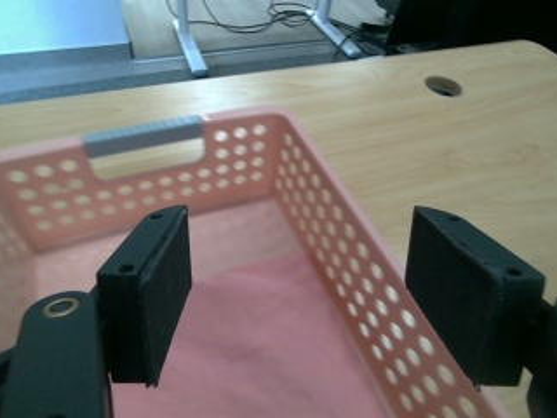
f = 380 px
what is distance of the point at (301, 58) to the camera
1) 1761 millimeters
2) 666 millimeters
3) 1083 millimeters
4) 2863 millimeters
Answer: 1
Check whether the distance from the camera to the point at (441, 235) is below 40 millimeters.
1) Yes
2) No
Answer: 2
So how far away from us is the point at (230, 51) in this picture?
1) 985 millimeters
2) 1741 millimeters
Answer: 2
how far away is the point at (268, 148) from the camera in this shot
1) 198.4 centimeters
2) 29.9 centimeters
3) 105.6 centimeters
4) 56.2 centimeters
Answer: 2
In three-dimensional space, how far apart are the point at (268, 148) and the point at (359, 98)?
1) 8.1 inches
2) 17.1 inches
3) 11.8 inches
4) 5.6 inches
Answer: 1
